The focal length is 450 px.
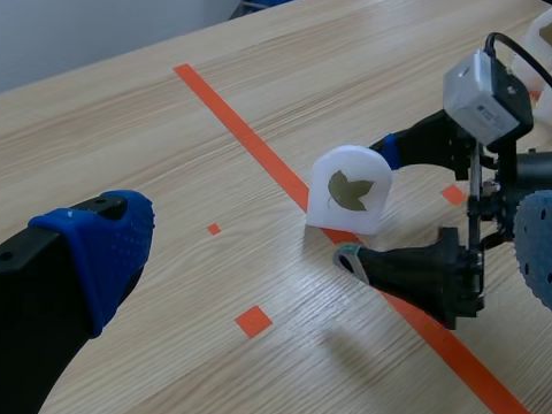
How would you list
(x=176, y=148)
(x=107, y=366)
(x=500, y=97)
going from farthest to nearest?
(x=176, y=148), (x=107, y=366), (x=500, y=97)

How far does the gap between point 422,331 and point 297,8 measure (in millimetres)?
473

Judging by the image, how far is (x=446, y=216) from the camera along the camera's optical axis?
1.281 ft

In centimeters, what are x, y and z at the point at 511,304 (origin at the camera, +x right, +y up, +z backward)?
(18.0, -7.4, -33.8)

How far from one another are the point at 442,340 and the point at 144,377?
20.9cm

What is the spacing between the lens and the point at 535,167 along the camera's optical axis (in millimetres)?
258

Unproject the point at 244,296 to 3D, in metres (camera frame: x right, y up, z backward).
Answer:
(-0.024, -0.067, -0.347)

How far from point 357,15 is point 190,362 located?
1.636ft

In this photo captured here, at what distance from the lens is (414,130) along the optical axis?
0.332 m

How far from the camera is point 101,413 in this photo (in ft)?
0.977

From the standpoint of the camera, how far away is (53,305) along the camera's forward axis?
8.6cm

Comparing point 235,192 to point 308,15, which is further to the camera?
point 308,15

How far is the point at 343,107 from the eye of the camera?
1.586 ft

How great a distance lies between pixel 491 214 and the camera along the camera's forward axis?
0.266 meters

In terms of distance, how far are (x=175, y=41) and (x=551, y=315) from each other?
499mm

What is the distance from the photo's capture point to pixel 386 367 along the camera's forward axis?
31.1cm

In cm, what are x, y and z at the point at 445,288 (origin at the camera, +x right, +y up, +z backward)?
(9.1, -4.3, -23.8)

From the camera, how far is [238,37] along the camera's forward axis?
1.874 ft

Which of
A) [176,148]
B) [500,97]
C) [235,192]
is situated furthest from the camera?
[176,148]

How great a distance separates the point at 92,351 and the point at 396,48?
18.50 inches

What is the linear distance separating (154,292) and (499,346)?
0.841 feet

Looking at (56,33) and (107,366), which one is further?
(56,33)
